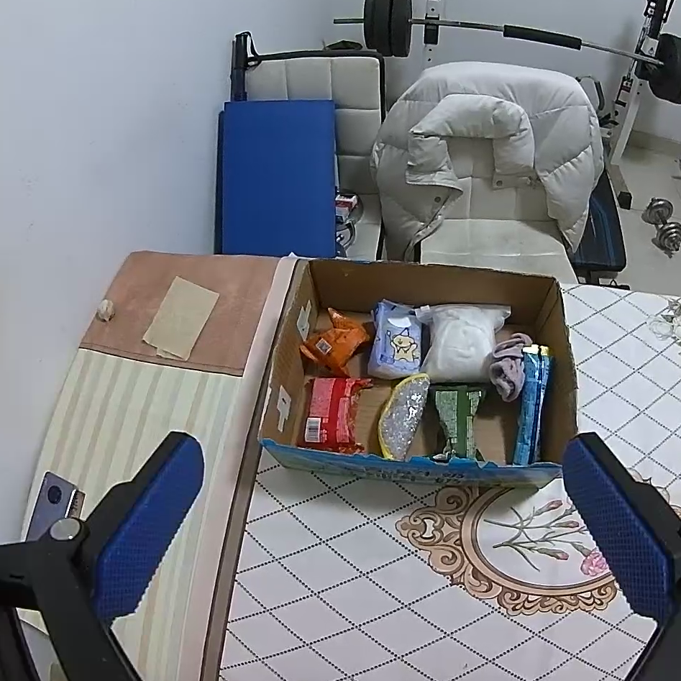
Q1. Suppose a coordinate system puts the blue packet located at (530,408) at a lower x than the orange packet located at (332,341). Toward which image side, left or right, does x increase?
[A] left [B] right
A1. A

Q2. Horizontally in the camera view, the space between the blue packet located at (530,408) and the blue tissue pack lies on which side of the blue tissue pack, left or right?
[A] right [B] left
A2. A

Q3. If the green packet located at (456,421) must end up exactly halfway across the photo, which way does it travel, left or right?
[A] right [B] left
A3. B

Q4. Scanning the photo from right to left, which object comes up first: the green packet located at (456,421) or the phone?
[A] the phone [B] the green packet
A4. B

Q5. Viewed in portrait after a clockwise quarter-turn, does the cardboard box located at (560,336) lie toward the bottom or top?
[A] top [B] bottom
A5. B

